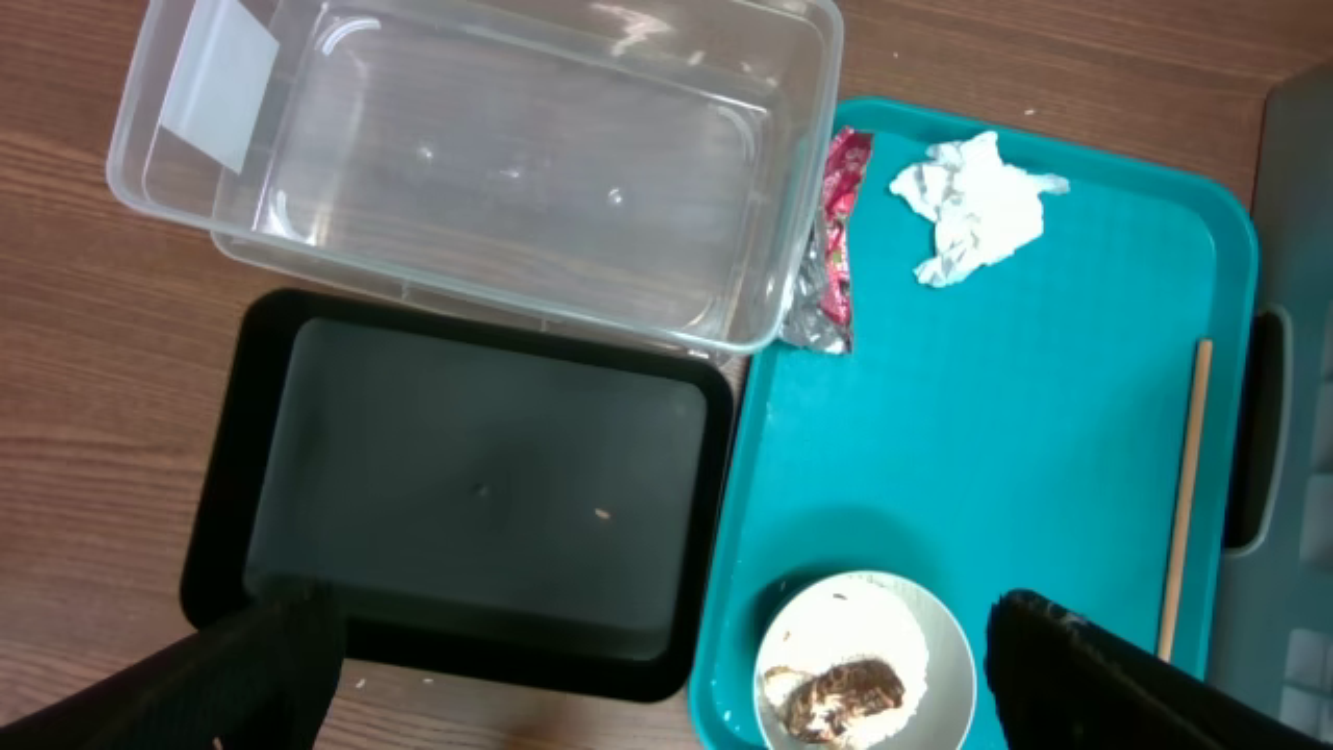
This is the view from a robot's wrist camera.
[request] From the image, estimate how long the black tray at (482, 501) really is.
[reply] 27.7 centimetres
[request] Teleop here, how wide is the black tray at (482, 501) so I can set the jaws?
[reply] 19.7 centimetres
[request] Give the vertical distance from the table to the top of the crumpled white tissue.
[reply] 3.4 centimetres
